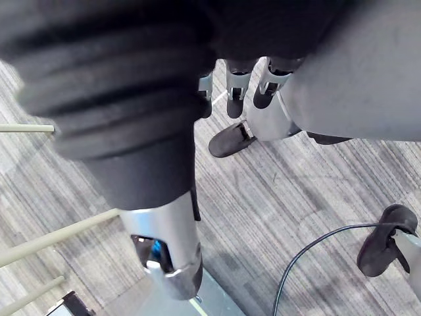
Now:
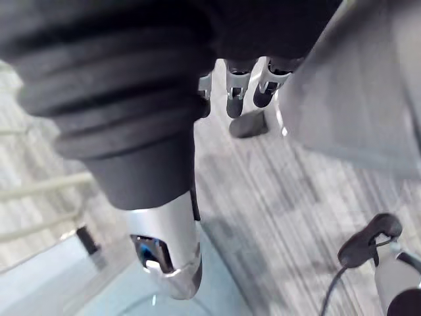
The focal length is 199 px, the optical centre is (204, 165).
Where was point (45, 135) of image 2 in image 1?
[17, 196]
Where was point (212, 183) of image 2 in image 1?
[204, 212]
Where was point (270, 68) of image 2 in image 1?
on the gripper
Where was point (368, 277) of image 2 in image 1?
[396, 282]
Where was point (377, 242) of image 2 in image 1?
[397, 241]
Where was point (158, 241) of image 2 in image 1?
on the gripper
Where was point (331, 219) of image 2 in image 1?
[340, 225]
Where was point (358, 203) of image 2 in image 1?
[362, 201]
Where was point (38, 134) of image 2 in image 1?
[10, 198]
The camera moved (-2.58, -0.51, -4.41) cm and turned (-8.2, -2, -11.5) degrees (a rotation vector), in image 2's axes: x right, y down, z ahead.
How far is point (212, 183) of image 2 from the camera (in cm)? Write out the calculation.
In image 1: (204, 212)
Lens distortion: small
Corrected for the turn = (204, 212) rotated by (8.2, 2, 11.5) degrees = (204, 183)
Disparity in x = 204 - 212 = -8 px, too small to triangulate
Depth by eye ≈ 62.7 cm
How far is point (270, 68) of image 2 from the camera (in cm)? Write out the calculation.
In image 1: it moves with the camera, so can't triangulate
Depth by eye ≈ 11.7 cm
